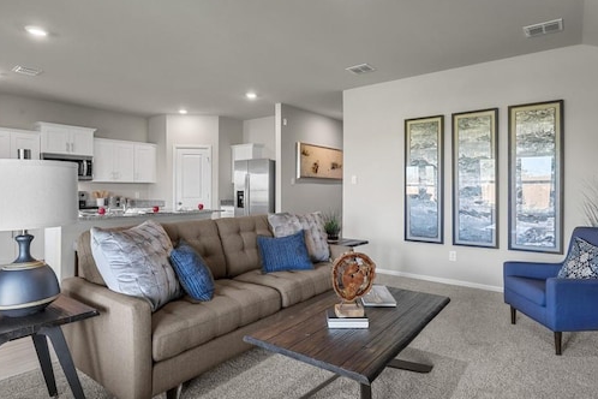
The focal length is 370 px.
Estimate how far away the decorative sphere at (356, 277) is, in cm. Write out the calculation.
Endpoints: (352, 251), (352, 301)
Physical size ~ 26.4 cm
Apparent size = 301 - 251 = 50 px
Depth = focal length * physical size / apparent size = 370 * 26.4 / 50 = 195.4 cm
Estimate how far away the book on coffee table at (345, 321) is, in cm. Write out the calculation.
Endpoints: (326, 319), (369, 320)
Physical size ~ 20.8 cm
Apparent size = sqrt((369 - 326)**2 + (320 - 319)**2) = 43 px
Depth = focal length * physical size / apparent size = 370 * 20.8 / 43 = 179.0 cm
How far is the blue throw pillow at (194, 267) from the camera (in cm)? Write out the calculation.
Endpoints: (178, 243), (207, 301)
Physical size ~ 40.1 cm
Apparent size = sqrt((207 - 178)**2 + (301 - 243)**2) = 65 px
Depth = focal length * physical size / apparent size = 370 * 40.1 / 65 = 228.3 cm
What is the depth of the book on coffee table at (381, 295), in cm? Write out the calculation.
Endpoints: (360, 298), (395, 299)
Physical size ~ 19.8 cm
Apparent size = sqrt((395 - 360)**2 + (299 - 298)**2) = 35 px
Depth = focal length * physical size / apparent size = 370 * 19.8 / 35 = 209.3 cm
